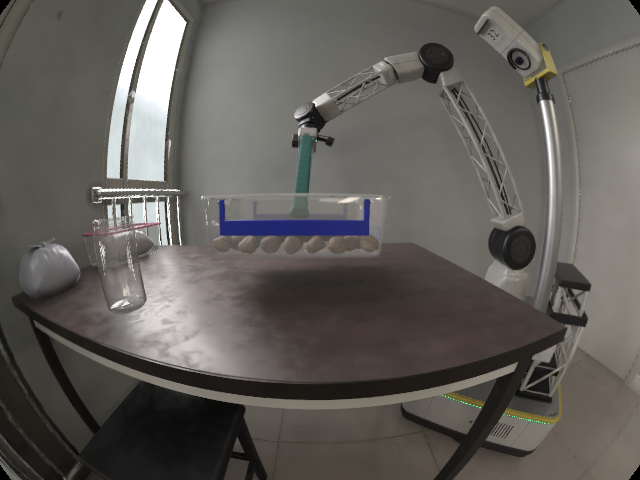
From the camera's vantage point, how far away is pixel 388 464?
0.565 m

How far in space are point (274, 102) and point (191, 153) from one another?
1.992 ft

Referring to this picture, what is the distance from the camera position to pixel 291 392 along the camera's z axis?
201mm

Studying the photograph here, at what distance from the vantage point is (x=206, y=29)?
1.095m

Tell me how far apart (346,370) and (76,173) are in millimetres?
1011

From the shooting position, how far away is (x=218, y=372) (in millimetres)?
203

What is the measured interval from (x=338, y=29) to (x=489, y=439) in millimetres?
2281

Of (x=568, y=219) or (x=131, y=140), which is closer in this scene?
(x=131, y=140)

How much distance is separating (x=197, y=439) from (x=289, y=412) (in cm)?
66.5

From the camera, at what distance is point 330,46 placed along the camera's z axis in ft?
3.773

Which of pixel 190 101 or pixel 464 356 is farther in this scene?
pixel 190 101

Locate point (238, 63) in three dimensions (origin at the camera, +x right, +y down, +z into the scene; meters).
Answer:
(-0.528, -1.144, 1.165)

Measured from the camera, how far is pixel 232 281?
1.591 ft

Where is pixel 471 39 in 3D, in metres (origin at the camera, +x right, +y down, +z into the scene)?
(1.190, -1.575, 1.092)

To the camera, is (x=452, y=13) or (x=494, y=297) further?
(x=452, y=13)

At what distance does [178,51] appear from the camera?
39.89 inches

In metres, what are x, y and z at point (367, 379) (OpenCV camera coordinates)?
(0.047, 0.137, 0.201)

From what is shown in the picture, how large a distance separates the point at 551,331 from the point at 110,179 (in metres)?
1.403

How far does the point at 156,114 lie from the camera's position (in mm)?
993

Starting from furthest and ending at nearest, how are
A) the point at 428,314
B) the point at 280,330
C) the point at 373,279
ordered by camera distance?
the point at 373,279 > the point at 428,314 > the point at 280,330

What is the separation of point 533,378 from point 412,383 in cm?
86.7

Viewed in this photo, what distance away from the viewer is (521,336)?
218 mm

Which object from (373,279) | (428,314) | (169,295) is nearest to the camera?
(428,314)
